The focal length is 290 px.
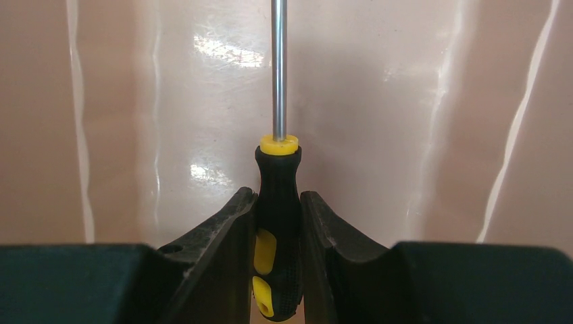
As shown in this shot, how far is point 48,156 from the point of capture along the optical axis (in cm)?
15.9

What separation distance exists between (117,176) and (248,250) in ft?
0.32

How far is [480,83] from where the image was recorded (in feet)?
0.48

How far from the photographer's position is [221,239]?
0.08 metres

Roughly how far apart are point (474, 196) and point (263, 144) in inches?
5.02

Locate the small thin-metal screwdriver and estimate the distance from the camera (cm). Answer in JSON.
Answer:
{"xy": [278, 175], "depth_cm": 12.1}

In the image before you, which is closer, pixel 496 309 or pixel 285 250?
pixel 496 309

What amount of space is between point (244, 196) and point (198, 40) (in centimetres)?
8.1

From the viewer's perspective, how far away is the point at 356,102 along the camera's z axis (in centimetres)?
15.1

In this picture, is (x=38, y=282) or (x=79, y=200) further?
(x=79, y=200)

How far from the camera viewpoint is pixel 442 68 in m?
0.15

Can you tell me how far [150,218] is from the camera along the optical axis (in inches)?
6.58

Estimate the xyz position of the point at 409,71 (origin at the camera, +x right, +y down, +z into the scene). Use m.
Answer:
(0.064, -0.046, 0.148)

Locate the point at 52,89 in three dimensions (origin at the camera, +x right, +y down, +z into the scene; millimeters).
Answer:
(-121, -37, 150)

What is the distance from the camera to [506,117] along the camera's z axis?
0.502 feet

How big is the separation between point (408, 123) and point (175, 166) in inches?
5.03

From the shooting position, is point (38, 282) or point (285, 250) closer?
point (38, 282)

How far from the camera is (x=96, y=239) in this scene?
0.565 ft
